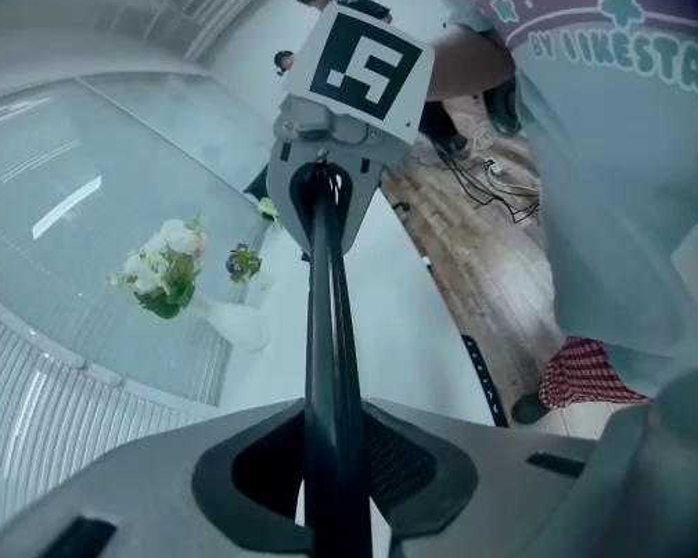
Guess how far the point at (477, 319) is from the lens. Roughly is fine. Estimated at 98 cm.
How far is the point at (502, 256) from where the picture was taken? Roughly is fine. Maybe 104 cm.
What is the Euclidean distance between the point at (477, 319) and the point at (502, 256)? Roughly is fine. roughly 38 cm
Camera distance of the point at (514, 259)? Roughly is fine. It's 99 cm away.
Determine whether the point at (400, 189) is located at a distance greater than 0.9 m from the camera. Yes.
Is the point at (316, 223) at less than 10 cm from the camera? No.
